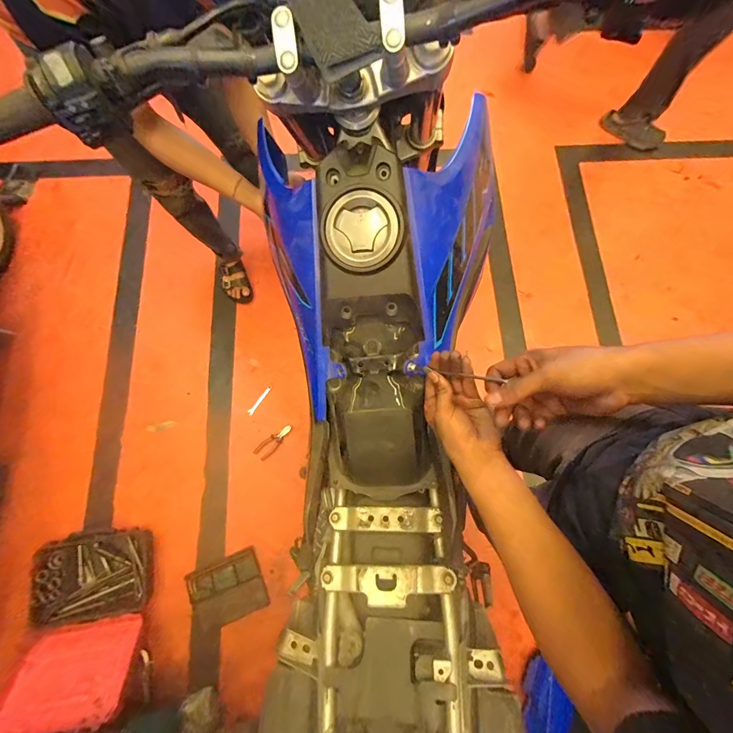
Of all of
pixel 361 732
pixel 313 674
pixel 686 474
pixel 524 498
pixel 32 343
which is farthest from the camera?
pixel 32 343

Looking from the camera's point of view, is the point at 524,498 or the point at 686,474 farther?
the point at 524,498

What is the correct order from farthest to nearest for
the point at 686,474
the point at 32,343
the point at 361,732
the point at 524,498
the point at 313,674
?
the point at 32,343, the point at 313,674, the point at 361,732, the point at 524,498, the point at 686,474

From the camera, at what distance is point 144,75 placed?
33.0 cm

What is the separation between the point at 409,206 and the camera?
41.4cm

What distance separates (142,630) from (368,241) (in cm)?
147.8

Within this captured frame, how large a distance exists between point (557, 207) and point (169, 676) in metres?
2.363

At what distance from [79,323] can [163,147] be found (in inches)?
48.06

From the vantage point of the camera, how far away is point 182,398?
1.394 metres

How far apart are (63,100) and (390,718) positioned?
0.786m

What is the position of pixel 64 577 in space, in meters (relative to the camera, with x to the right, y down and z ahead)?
(-1.040, 0.728, 1.156)

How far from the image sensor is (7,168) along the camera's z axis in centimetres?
164.0

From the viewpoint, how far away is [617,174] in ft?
5.350

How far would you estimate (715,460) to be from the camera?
254mm

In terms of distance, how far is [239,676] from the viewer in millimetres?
1172

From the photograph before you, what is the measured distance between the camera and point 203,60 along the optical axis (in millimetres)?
326

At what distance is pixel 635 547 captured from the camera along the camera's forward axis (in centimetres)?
28.8

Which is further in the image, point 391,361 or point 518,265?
point 518,265

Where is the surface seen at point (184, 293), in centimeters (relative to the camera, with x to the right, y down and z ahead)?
(-84.9, -33.9, 156.1)

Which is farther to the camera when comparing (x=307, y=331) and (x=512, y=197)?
(x=512, y=197)

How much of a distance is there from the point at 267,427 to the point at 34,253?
143.7 centimetres

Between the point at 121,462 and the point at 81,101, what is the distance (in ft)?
4.203

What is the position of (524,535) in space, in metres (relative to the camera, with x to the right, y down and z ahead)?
(0.164, 0.175, 0.348)
